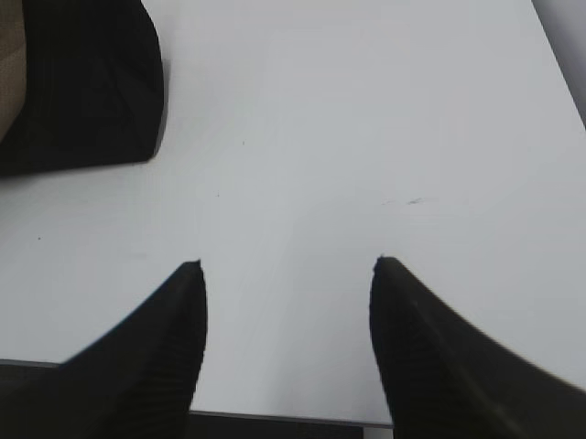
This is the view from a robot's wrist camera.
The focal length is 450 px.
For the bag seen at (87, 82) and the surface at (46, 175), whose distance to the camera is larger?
The surface at (46, 175)
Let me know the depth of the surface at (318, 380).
Roughly 316 millimetres
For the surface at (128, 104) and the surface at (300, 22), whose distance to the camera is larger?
The surface at (300, 22)
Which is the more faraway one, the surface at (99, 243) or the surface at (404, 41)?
The surface at (404, 41)
